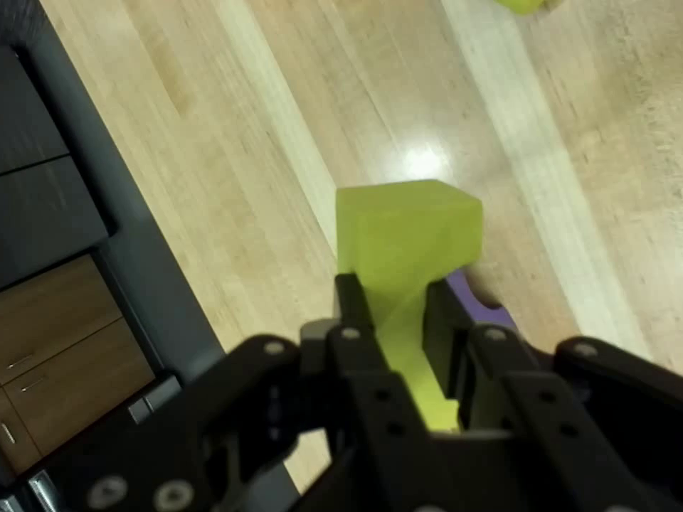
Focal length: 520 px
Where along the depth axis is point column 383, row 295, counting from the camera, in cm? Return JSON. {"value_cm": 16.1}
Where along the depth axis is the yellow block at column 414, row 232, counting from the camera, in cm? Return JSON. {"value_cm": 15.7}
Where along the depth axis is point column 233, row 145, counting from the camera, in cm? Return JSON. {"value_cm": 37.3}
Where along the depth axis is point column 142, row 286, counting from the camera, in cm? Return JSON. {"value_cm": 252.3}
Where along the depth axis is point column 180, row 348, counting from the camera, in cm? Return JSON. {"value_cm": 257.9}
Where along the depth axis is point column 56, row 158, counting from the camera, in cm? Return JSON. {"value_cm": 224.1}
